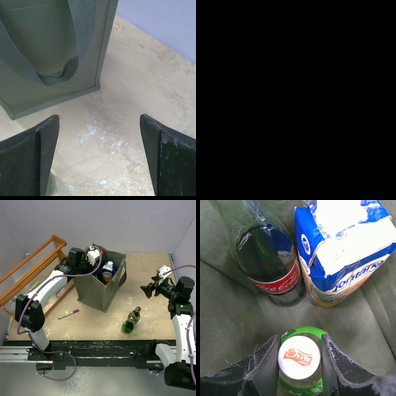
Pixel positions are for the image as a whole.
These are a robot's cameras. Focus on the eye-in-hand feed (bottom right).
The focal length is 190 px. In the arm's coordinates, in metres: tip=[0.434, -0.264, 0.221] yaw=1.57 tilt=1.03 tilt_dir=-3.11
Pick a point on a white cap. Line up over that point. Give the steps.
White cap: at (299, 357)
Spot straight below the gripper: (301, 338)
Offset right in the picture ≈ 0.001 m
Offset up in the picture ≈ -0.013 m
Picture right, in the arm's axes = (cos(yaw), sin(yaw)) = (cos(1.57), sin(1.57)) = (0.001, 1.000)
Picture up, in the arm's axes = (-sin(yaw), cos(yaw)) = (-1.000, 0.001)
Move = offset right × picture right + offset up × picture up = 0.001 × (0.001, 1.000) + (-0.013) × (-1.000, 0.001) = (0.013, 0.001) m
Goal = tip + move = (0.434, -0.264) + (0.013, 0.001) = (0.447, -0.263) m
Length of the move = √(0.013² + 0.001²) = 0.013 m
Lined up before moving (within 0.02 m)? 0.013 < 0.02, so yes
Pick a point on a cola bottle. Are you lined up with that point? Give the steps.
Cola bottle: at (269, 268)
Spot straight below the gripper: (301, 338)
Offset right in the picture ≈ -0.032 m
Offset up in the picture ≈ 0.063 m
Picture right, in the arm's axes = (cos(yaw), sin(yaw)) = (cos(1.57), sin(1.57)) = (0.001, 1.000)
Picture up, in the arm's axes = (-sin(yaw), cos(yaw)) = (-1.000, 0.001)
Move = offset right × picture right + offset up × picture up = -0.032 × (0.001, 1.000) + 0.063 × (-1.000, 0.001) = (-0.063, -0.032) m
Goal = tip + move = (0.434, -0.264) + (-0.063, -0.032) = (0.371, -0.296) m
Length of the move = √((-0.063)² + (-0.032)²) = 0.071 m
Lined up (within 0.02 m)? 0.071 ≥ 0.02, so no
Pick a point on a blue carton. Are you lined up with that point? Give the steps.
Blue carton: at (348, 244)
Spot straight below the gripper: (301, 338)
Offset right in the picture ≈ 0.034 m
Offset up in the picture ≈ 0.061 m
Picture right, in the arm's axes = (cos(yaw), sin(yaw)) = (cos(1.57), sin(1.57)) = (0.001, 1.000)
Picture up, in the arm's axes = (-sin(yaw), cos(yaw)) = (-1.000, 0.001)
Move = offset right × picture right + offset up × picture up = 0.034 × (0.001, 1.000) + 0.061 × (-1.000, 0.001) = (-0.061, 0.034) m
Goal = tip + move = (0.434, -0.264) + (-0.061, 0.034) = (0.373, -0.230) m
Length of the move = √((-0.061)² + 0.034²) = 0.070 m
Lined up (within 0.02 m)? 0.070 ≥ 0.02, so no
